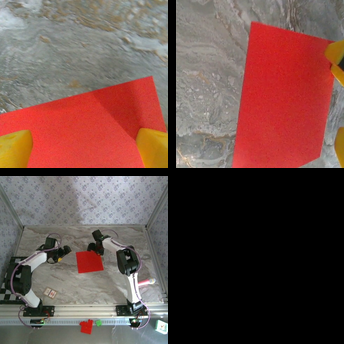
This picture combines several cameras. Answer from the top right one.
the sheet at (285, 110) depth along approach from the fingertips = 13.3 centimeters
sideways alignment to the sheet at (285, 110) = 6.5 centimeters to the right
